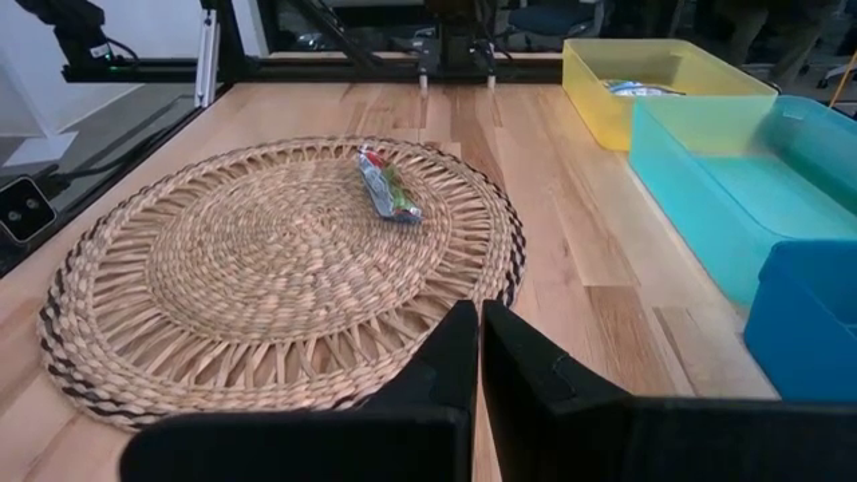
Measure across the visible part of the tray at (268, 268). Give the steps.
Physical size ≈ 35.3 cm
Opposite edges: (44, 304), (524, 250)
Apparent size = √((524 − 44)² + (304 − 250)²) = 483 px
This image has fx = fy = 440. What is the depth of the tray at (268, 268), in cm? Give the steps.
Depth = focal length × physical size ÷ apparent size = 440 × 35.3 ÷ 483 = 32.2 cm
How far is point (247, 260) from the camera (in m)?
0.342
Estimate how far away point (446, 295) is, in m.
0.309
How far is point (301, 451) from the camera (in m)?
0.035
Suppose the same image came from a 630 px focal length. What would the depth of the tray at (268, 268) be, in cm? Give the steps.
Depth = focal length × physical size ÷ apparent size = 630 × 35.3 ÷ 483 = 46.0 cm
